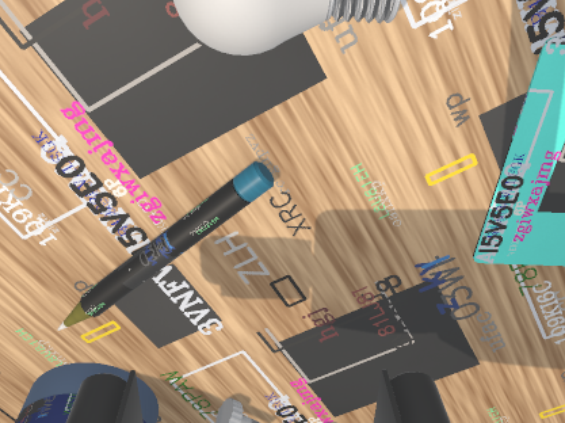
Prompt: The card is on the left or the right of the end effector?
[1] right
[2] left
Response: [1]

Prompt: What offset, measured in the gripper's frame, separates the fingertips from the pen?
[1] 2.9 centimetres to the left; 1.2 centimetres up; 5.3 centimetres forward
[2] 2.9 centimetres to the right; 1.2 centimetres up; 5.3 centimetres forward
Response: [1]

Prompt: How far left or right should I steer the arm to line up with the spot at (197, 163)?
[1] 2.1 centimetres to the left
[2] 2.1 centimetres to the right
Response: [1]

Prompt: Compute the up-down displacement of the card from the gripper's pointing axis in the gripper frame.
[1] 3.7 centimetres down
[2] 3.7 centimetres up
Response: [2]

